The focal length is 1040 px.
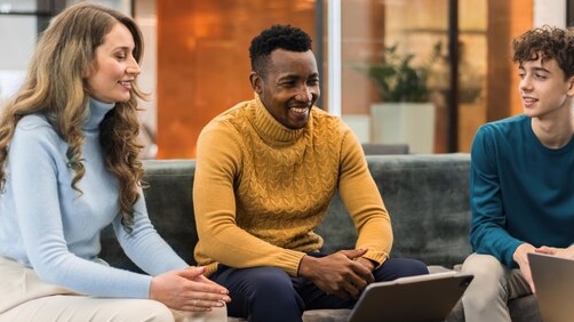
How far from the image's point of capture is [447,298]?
216 cm

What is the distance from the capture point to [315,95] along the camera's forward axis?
304 centimetres

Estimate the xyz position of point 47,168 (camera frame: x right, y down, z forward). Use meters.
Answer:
(-0.56, 0.02, 2.44)

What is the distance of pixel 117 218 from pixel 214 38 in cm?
639

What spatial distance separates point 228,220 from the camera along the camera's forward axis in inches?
113

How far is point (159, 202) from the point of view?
321cm

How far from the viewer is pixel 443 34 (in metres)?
9.61

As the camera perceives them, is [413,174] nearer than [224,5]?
Yes

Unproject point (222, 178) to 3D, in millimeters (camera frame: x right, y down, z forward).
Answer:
(-181, 50, 2913)

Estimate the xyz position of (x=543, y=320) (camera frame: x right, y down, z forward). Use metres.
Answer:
(0.54, 0.34, 2.18)

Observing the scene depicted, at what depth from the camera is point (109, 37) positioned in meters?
2.60

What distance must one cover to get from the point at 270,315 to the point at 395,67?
271 inches

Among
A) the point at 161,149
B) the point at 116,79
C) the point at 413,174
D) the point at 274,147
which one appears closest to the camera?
the point at 116,79

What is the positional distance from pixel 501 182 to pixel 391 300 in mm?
1259

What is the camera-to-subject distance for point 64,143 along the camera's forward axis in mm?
2539

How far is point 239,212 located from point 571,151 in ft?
3.39

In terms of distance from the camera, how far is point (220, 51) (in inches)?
356

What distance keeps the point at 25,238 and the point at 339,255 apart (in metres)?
0.84

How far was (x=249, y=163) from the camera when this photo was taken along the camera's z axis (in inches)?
118

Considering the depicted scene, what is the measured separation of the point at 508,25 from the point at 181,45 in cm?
298

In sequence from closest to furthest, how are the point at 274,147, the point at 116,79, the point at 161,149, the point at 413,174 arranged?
the point at 116,79 < the point at 274,147 < the point at 413,174 < the point at 161,149

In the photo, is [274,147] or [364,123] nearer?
[274,147]

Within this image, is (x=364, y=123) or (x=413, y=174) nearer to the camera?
(x=413, y=174)
